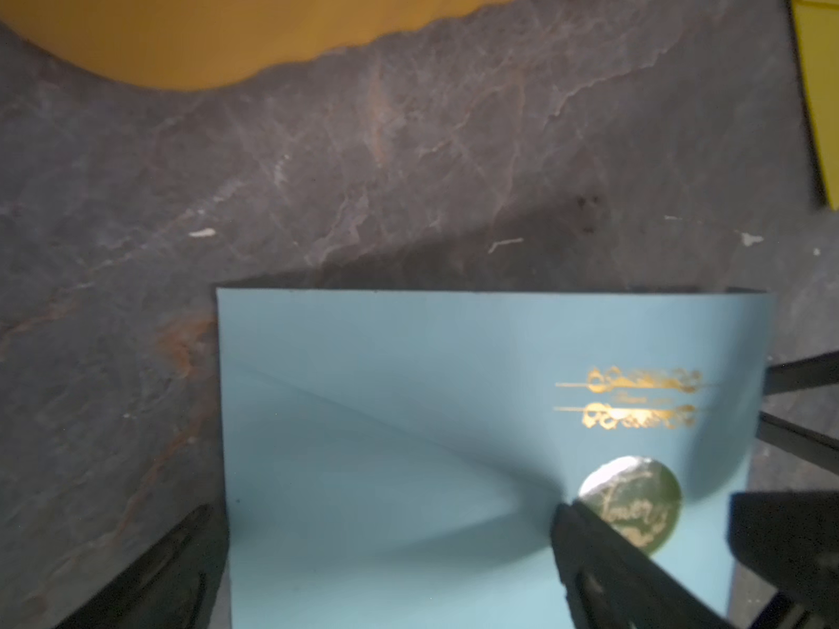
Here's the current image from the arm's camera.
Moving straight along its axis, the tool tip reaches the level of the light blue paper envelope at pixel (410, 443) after 15 millimeters.
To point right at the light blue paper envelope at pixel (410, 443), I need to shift 7 millimeters right and 10 millimeters up.
